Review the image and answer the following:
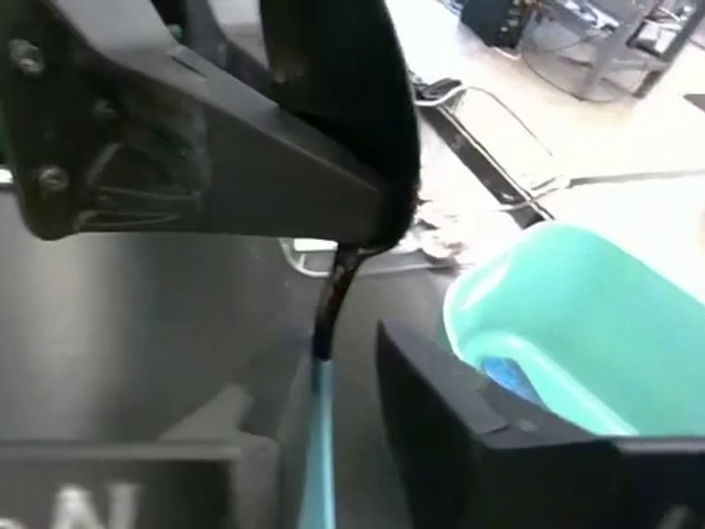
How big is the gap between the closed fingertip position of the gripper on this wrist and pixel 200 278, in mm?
303

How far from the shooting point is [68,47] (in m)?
0.08

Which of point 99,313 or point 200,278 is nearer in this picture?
point 99,313

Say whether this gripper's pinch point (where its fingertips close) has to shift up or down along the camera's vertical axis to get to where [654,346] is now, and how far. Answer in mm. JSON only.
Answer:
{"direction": "down", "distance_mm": 42}

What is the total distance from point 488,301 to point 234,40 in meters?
0.30

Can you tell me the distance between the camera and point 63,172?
0.10 m

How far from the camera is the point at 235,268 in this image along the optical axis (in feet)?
1.32

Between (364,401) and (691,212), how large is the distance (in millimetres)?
2619

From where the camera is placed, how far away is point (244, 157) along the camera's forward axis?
90 mm

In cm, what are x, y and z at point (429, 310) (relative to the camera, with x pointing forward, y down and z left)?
(43.1, 4.1, -6.7)

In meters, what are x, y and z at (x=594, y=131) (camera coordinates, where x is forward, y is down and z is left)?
(2.729, -0.731, -1.319)

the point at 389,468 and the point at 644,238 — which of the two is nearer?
the point at 389,468

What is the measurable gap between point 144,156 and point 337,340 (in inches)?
11.67

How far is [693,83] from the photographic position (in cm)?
356.8

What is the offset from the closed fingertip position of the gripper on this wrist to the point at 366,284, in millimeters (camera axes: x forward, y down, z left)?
(322, 0, -11)

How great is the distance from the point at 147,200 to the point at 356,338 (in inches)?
11.75

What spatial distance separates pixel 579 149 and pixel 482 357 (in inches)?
97.77

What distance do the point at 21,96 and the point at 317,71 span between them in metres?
0.06

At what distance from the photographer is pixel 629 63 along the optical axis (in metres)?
3.13

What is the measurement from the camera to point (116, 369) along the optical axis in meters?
0.32

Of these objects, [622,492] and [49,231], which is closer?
[622,492]

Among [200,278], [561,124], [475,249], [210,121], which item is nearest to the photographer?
[210,121]

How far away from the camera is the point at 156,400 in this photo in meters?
0.31

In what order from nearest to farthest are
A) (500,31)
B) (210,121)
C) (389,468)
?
(210,121)
(389,468)
(500,31)

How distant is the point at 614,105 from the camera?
3046 mm

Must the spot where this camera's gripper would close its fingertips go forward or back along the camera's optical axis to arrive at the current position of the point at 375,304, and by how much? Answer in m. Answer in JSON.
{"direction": "forward", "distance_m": 0.309}

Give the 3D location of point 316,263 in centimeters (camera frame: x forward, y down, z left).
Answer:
(42.8, -0.1, 3.3)
